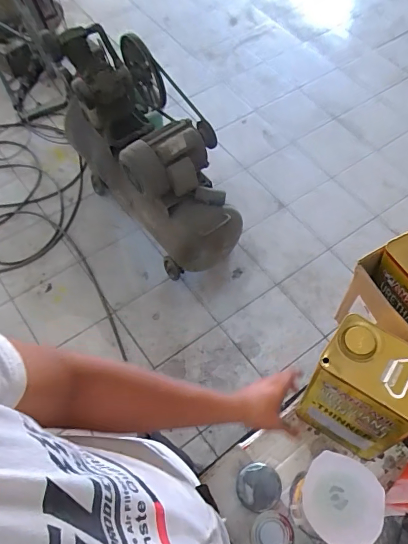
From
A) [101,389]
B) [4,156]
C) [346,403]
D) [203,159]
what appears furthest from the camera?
[4,156]

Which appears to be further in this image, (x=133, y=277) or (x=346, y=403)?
(x=133, y=277)

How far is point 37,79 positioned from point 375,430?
218.7 cm

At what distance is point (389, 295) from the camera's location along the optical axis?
2.204 ft

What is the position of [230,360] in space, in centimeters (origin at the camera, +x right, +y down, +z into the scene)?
(10.7, 34.8, 154.8)

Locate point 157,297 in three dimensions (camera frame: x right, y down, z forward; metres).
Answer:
(-0.183, 0.119, 1.741)

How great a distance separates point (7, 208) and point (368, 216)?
1608 millimetres

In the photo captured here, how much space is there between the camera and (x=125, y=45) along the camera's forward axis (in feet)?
4.56

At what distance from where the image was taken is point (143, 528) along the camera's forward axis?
1.017 feet

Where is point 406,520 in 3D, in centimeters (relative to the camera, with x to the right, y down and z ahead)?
(35.0, 43.0, 62.7)

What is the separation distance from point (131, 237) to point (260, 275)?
557 mm

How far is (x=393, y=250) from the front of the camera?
0.65 metres

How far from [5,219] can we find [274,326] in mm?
1235

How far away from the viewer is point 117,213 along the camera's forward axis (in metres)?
1.79

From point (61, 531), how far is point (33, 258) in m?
1.71

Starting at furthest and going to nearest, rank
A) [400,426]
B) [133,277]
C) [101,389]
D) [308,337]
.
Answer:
1. [133,277]
2. [308,337]
3. [400,426]
4. [101,389]

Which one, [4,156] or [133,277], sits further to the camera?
[4,156]

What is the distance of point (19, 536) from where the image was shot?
225 mm

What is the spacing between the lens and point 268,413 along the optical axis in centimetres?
56.2

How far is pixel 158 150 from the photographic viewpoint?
4.145 feet

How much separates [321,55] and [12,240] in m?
1.95

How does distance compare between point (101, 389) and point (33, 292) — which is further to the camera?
point (33, 292)

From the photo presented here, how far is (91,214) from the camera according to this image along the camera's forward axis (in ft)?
6.02
